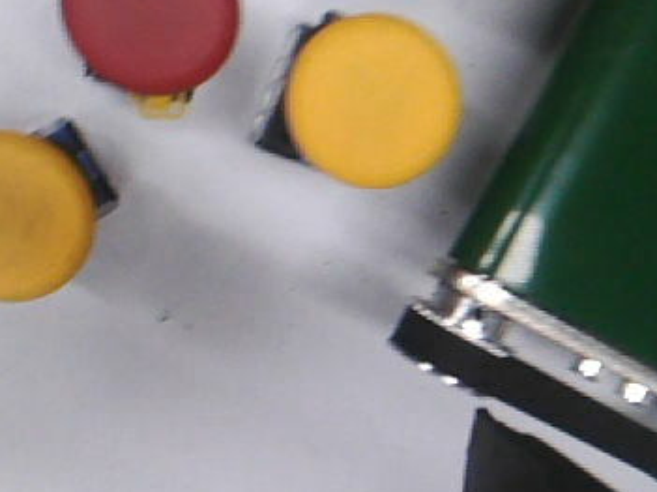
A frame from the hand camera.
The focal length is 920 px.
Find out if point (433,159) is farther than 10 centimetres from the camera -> Yes
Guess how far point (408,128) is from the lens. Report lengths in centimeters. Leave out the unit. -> 20.5
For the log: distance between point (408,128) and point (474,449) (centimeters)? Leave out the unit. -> 9.7
